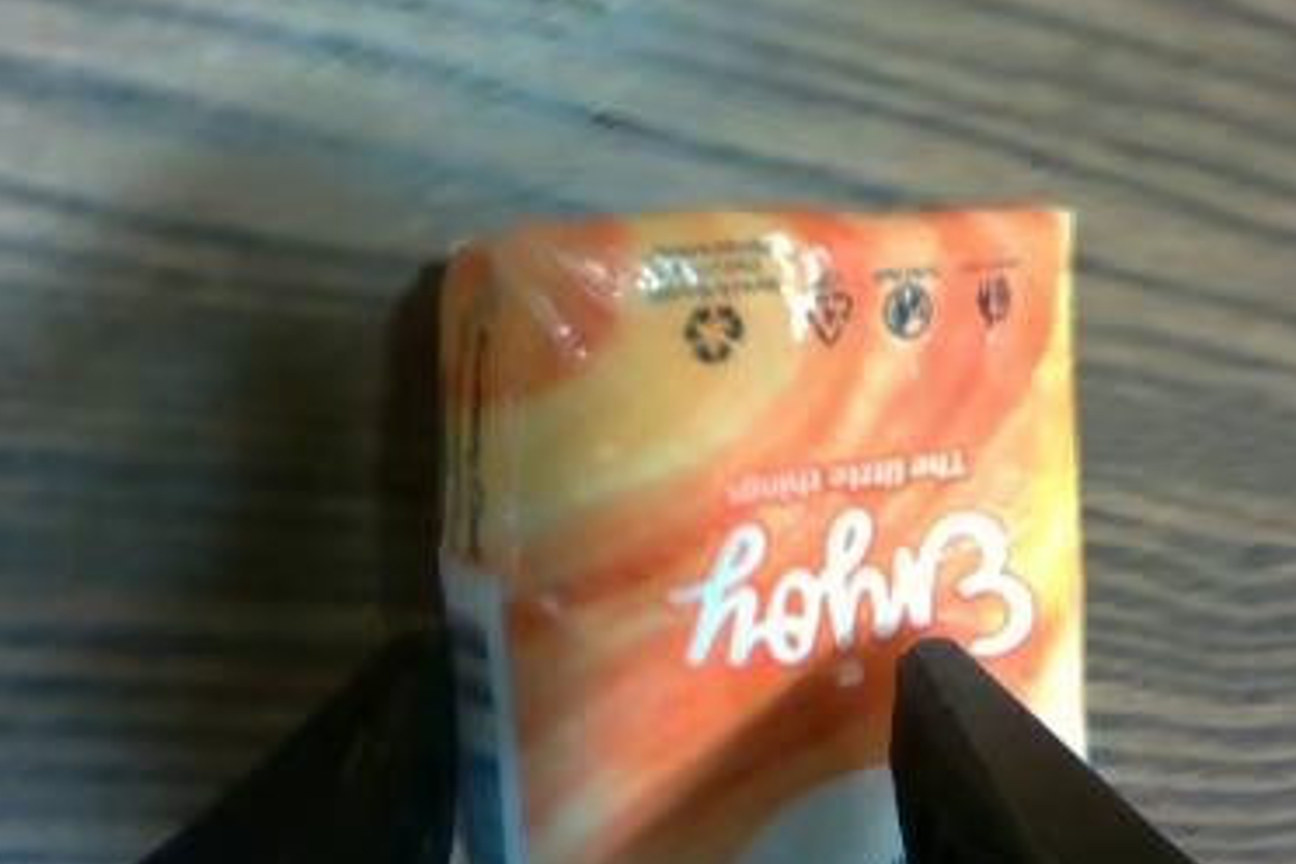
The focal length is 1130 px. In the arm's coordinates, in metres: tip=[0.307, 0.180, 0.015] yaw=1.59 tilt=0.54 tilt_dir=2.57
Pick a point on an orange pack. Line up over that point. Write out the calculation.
Orange pack: pixel (785, 527)
Spot straight below the gripper: (684, 693)
Error right in the image: about 0.005 m
Error up in the image: about 0.016 m
Image right, in the arm's axes = (cos(yaw), sin(yaw)) = (cos(1.59), sin(1.59)) = (-0.019, 1.000)
Image up, in the arm's axes = (-sin(yaw), cos(yaw)) = (-1.000, -0.019)
Move = error right * image right + error up * image up = 0.005 * (-0.019, 1.000) + 0.016 * (-1.000, -0.019) = (-0.016, 0.005) m
Target = tip + move = (0.307, 0.180) + (-0.016, 0.005) = (0.291, 0.185) m
Distance to move = sqrt((-0.016)^2 + 0.005^2) = 0.017 m
Lined up to begin with (within 0.02 m)? 0.017 < 0.02, so yes
